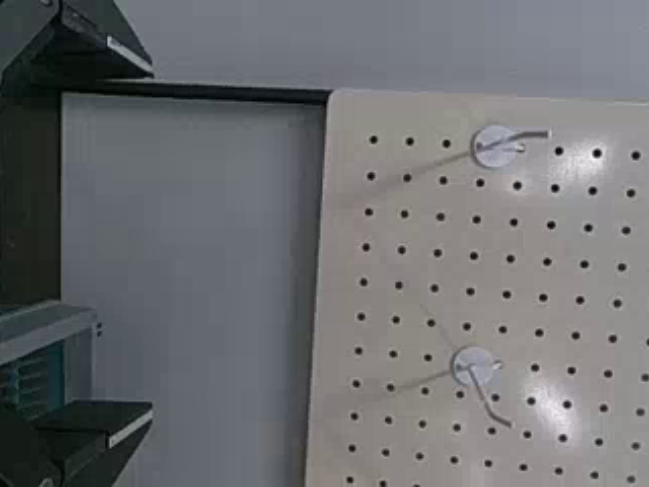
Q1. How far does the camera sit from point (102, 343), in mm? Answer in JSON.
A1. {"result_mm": 447}

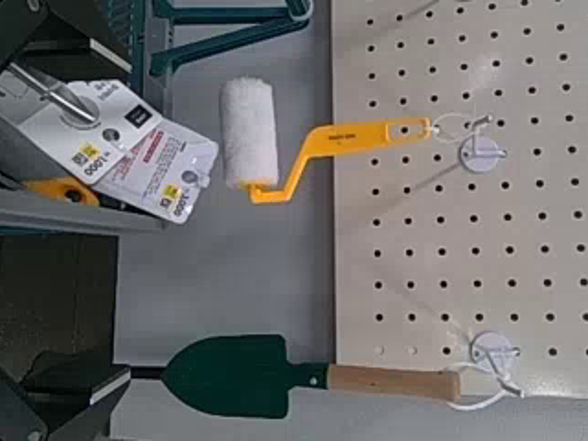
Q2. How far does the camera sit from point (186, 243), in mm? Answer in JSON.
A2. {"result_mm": 452}

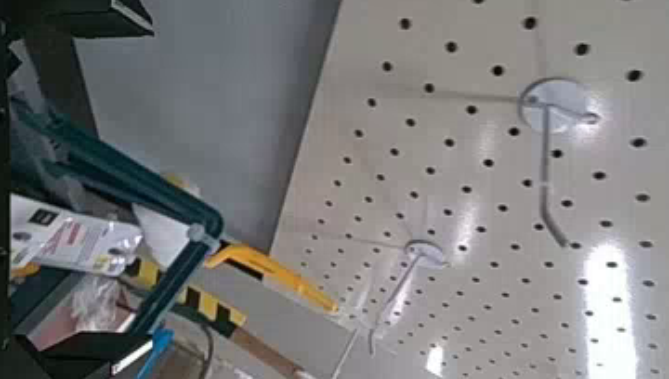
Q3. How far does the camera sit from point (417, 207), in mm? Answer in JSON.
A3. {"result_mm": 317}

